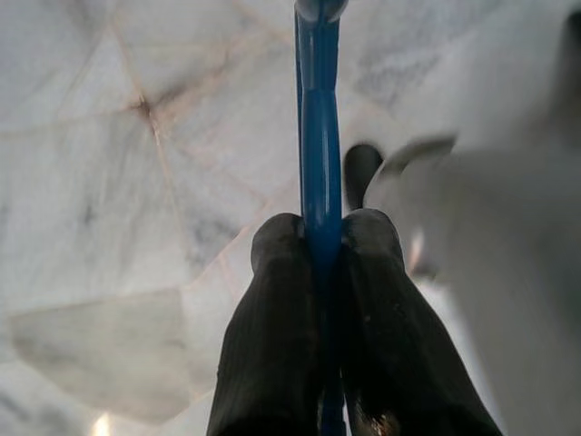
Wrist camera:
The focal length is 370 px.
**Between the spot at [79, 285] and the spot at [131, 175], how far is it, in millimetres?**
~228 mm

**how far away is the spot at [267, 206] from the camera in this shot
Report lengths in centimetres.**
~61.8 cm

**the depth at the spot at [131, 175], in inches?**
~24.6 in

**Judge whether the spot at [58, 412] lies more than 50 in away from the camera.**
no

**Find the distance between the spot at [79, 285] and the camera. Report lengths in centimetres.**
~66.5 cm

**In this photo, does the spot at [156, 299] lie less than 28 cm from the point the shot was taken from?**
no

